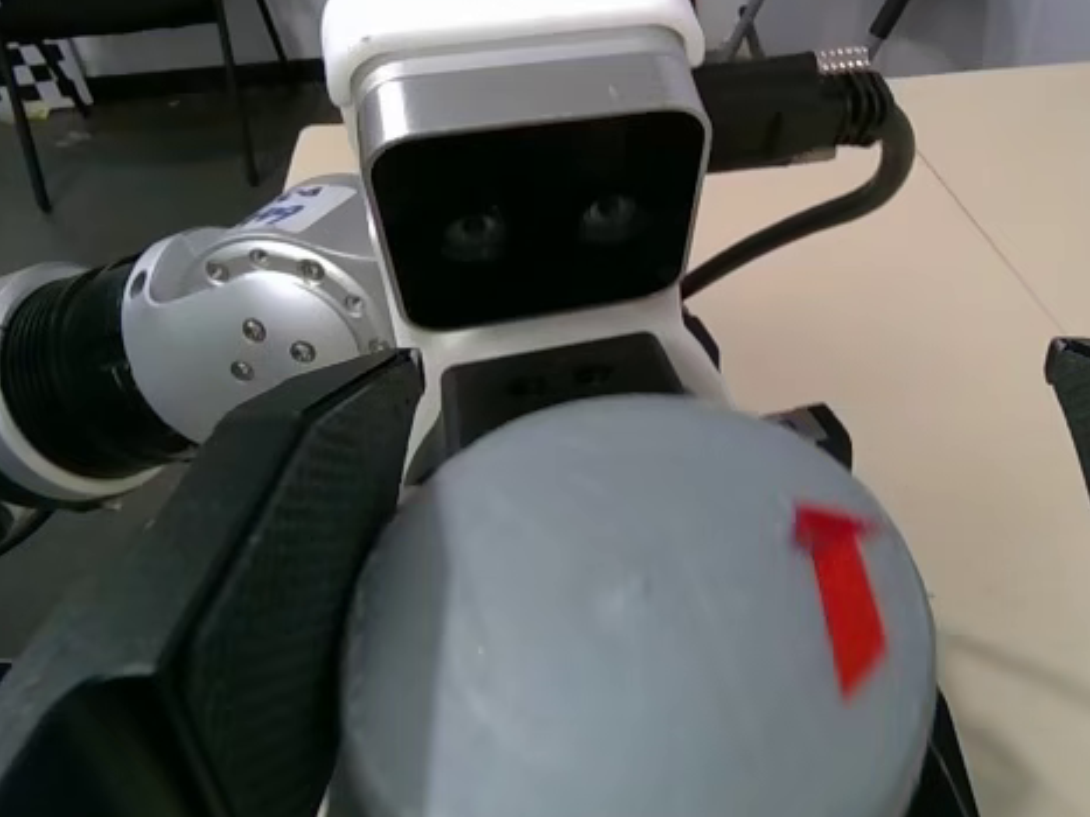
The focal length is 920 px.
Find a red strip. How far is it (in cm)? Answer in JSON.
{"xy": [820, 531], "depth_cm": 7.8}
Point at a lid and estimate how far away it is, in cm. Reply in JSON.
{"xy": [594, 673], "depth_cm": 6.7}
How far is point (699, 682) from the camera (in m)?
0.066
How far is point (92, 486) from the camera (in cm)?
24.1
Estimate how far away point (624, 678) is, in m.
0.067
